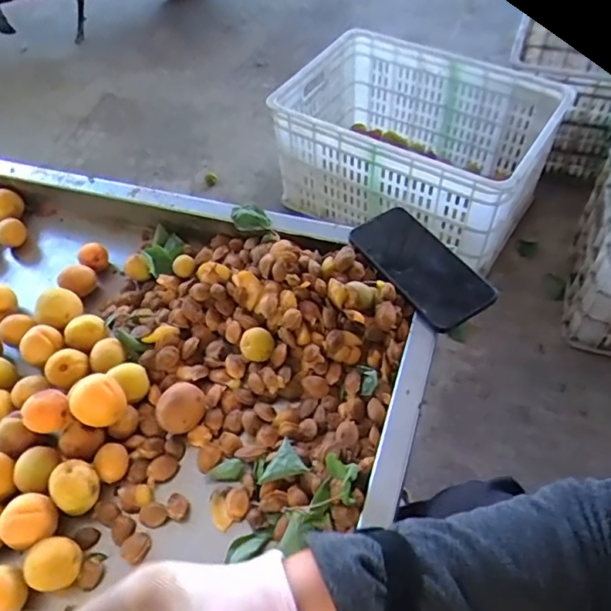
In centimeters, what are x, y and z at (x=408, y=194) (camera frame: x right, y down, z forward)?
(20.4, -21.9, 107.8)

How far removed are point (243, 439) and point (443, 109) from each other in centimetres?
110.2

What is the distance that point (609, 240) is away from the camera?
0.92 metres

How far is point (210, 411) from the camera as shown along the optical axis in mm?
549

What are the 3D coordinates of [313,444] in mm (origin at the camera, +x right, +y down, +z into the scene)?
(8, 132, 518)

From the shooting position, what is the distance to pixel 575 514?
1.080 feet

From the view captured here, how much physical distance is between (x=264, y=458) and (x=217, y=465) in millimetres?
45

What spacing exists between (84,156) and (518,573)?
1.53m

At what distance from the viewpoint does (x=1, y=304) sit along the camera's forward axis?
24.65 inches

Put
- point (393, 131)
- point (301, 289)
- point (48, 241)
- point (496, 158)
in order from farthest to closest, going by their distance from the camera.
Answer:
point (393, 131) → point (496, 158) → point (48, 241) → point (301, 289)

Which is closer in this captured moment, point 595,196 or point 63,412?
point 63,412

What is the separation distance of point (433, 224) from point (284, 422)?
687 mm

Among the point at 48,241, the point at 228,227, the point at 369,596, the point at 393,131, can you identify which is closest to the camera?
the point at 369,596

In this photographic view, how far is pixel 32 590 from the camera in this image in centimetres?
46.2

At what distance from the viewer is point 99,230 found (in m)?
0.75

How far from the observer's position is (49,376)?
55.8cm

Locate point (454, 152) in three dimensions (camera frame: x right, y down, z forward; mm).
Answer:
(384, -396, 1409)

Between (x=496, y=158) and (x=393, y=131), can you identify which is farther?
(x=393, y=131)

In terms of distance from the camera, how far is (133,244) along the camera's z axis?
0.73 meters

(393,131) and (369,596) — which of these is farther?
(393,131)

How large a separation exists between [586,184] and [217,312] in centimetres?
110.0

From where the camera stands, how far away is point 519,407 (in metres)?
1.02

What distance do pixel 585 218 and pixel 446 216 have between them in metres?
0.34
